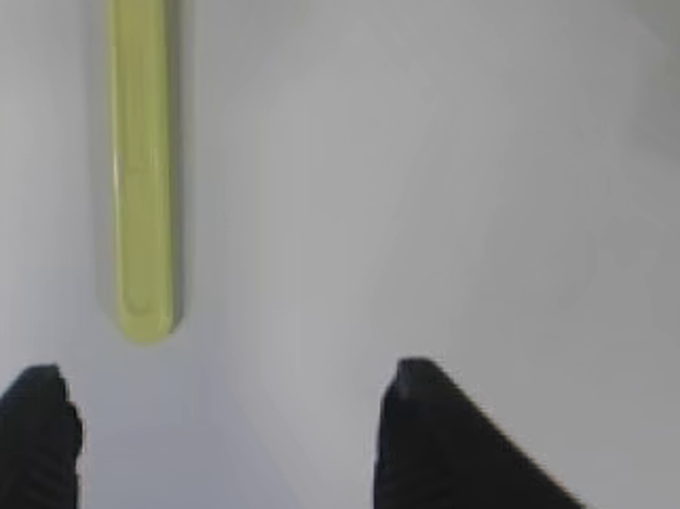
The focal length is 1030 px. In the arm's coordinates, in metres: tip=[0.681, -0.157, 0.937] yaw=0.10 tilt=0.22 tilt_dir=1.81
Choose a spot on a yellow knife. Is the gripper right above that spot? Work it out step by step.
Yellow knife: pixel (138, 77)
Going straight down, the gripper lands at: (227, 160)
Error right in the image ≈ -0.021 m
Error up in the image ≈ 0.022 m
Image right, in the arm's axes = (cos(yaw), sin(yaw)) = (cos(0.10), sin(0.10)) = (0.995, 0.100)
Image up, in the arm's axes = (-sin(yaw), cos(yaw)) = (-0.100, 0.995)
Move = error right * image right + error up * image up = -0.021 * (0.995, 0.100) + 0.022 * (-0.100, 0.995) = (-0.023, 0.020) m
New position = tip + move = (0.681, -0.157) + (-0.023, 0.020) = (0.658, -0.137) m
Distance to move = sqrt((-0.023)^2 + 0.020^2) = 0.030 m
Lined up (within 0.02 m)? 0.030 >= 0.02, so no
